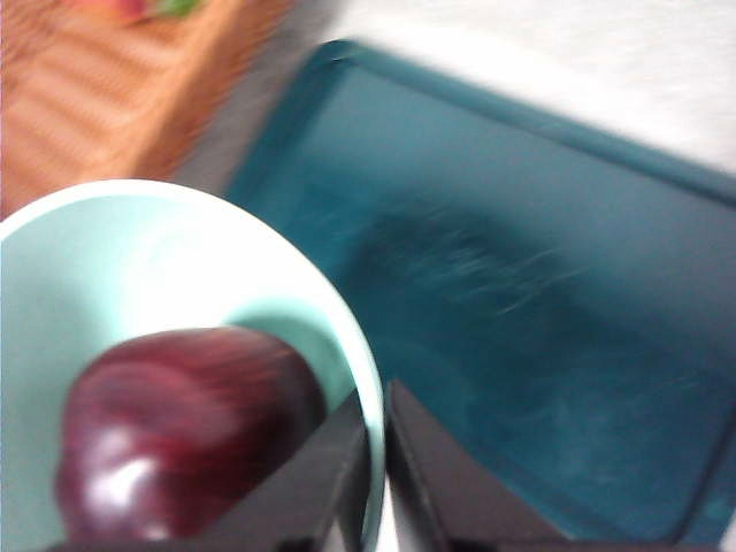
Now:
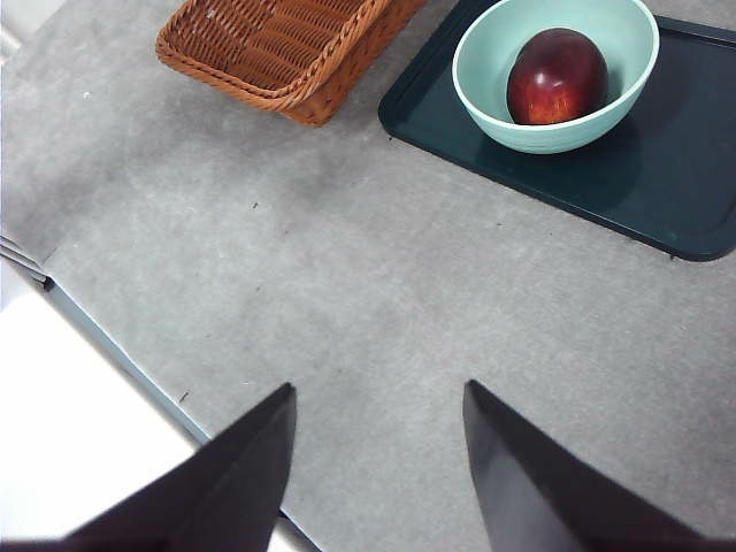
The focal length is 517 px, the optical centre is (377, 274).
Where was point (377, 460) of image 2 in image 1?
out of view
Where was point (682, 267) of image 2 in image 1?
out of view
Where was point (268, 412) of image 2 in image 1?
on the gripper
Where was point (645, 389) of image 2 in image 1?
out of view
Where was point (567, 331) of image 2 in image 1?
out of view
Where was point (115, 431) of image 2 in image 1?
out of view
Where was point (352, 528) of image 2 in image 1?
out of view
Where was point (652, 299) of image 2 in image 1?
out of view
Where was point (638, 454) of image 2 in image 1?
out of view
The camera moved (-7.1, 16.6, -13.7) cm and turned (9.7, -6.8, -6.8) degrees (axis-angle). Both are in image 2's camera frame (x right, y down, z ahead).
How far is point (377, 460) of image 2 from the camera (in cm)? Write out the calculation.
In image 1: out of view, so can't triangulate
Depth by eye ≈ 30.7 cm
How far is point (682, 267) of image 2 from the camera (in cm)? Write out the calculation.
In image 1: out of view, so can't triangulate
Depth by eye ≈ 29.9 cm
